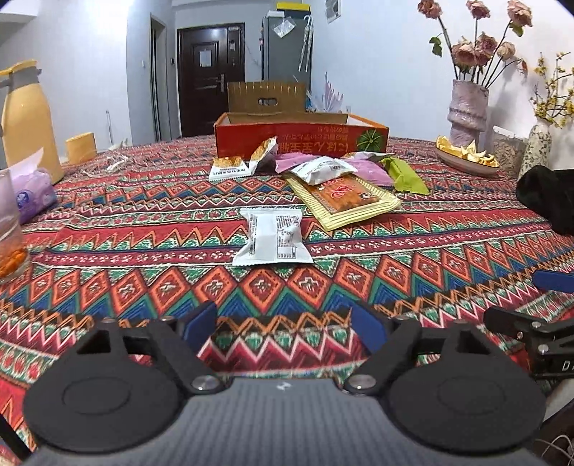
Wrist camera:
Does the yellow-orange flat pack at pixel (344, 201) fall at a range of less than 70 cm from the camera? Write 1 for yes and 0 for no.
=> 1
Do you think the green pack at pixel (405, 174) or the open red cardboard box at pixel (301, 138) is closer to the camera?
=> The green pack is nearer the lens.
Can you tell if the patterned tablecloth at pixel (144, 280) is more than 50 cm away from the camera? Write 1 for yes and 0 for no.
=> 0
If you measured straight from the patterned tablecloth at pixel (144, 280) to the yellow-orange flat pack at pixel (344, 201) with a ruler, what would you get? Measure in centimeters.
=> Straight line: 22.0 cm.
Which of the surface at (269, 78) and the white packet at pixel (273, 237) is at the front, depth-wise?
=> The white packet at pixel (273, 237) is nearer the lens.
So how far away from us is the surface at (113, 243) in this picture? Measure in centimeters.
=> About 23.6 cm from the camera.
